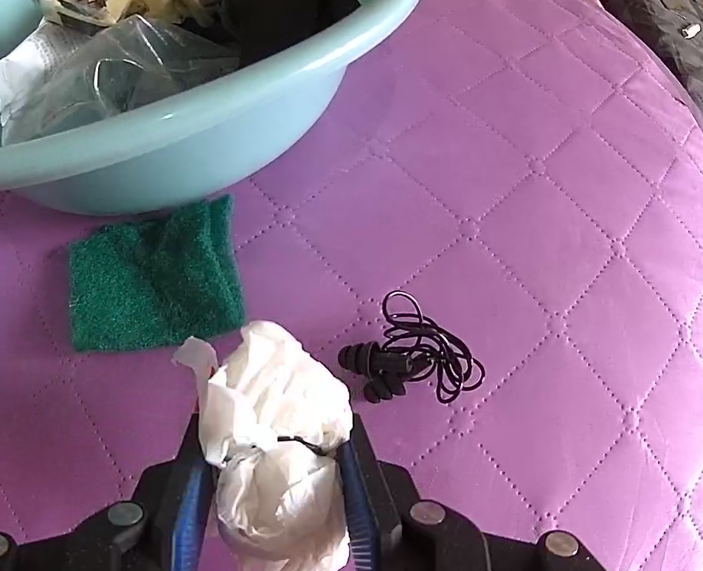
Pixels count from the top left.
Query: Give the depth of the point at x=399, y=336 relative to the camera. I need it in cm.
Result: 17.2 cm
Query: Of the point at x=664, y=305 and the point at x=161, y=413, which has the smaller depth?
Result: the point at x=161, y=413
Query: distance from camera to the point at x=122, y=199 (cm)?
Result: 16.0 cm
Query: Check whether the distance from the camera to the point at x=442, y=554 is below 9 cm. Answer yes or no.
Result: yes
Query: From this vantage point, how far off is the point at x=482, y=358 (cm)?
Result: 18.0 cm
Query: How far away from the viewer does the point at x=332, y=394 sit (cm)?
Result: 10.4 cm
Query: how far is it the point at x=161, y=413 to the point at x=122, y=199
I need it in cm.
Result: 8.8 cm
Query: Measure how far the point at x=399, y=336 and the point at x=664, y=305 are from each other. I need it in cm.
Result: 14.8 cm
